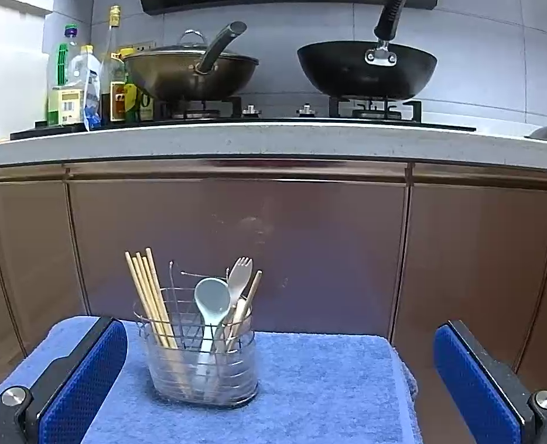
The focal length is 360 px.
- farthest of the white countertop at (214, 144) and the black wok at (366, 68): The black wok.
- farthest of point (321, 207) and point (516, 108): Point (516, 108).
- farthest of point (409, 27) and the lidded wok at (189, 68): Point (409, 27).
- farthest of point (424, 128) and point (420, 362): Point (420, 362).
